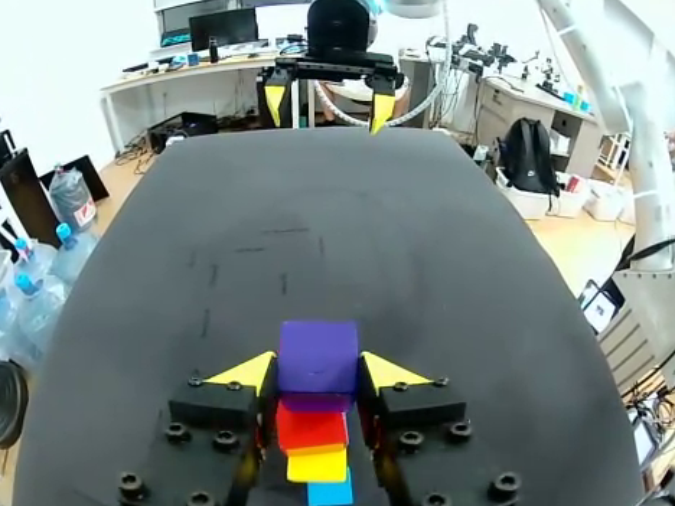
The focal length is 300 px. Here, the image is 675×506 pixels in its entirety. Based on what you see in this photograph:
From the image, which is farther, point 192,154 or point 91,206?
point 91,206

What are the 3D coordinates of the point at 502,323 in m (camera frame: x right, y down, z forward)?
(0.188, 0.081, 0.302)

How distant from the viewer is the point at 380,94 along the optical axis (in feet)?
0.864

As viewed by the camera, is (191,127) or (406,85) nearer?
(406,85)

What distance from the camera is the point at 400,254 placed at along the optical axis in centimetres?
37.6

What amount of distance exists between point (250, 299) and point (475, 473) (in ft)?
0.972

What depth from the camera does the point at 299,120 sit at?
2384mm

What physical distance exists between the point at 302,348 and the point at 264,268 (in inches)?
9.95

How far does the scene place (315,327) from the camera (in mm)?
115

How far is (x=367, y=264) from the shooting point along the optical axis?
1.185 ft

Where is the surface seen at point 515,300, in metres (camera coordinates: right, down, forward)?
(0.220, 0.060, 0.326)

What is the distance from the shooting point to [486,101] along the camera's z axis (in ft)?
5.614

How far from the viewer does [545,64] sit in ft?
6.313

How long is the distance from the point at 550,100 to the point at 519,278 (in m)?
2.097

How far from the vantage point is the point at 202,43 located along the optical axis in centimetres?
202.9

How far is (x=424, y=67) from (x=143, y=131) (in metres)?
2.869

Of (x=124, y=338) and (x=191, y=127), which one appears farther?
(x=191, y=127)
